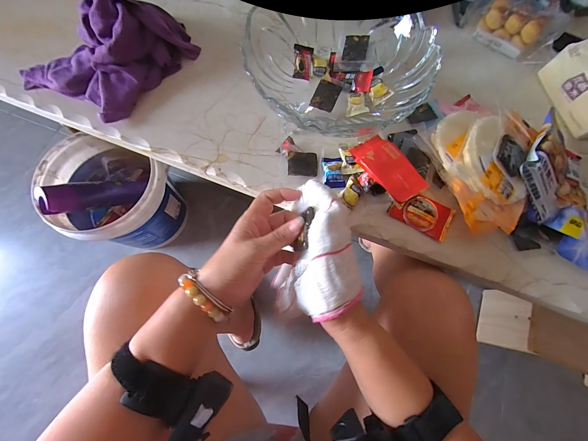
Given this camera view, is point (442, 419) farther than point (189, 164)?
No

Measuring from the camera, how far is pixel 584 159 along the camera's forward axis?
1.222ft

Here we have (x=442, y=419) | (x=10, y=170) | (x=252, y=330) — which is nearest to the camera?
(x=442, y=419)

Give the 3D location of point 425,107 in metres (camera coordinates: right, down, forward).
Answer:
(0.198, -0.171, 0.388)

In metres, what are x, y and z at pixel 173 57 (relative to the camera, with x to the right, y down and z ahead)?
(-0.185, -0.251, 0.404)

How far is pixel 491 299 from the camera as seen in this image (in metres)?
0.711

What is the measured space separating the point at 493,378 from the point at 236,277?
84.0cm

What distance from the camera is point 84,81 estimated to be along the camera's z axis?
1.224 ft

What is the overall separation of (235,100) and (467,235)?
1.251 feet

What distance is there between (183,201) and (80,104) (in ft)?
1.322

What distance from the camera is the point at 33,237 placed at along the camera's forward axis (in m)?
0.798

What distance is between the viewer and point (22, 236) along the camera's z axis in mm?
797

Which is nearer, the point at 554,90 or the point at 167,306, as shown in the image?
the point at 167,306

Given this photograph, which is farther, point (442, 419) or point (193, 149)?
point (193, 149)

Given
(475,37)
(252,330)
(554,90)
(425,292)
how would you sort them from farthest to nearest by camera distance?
(252,330)
(475,37)
(554,90)
(425,292)

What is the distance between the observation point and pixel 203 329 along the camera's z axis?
0.850 feet

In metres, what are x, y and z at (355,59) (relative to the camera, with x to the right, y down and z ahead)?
(0.086, -0.223, 0.359)

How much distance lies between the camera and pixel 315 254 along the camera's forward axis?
229 millimetres

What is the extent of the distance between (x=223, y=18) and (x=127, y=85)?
0.673 ft

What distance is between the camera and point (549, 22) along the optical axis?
379 millimetres

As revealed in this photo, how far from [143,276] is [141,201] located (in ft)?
1.069

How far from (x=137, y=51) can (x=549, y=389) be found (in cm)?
118.6

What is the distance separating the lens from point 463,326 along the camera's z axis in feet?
0.899
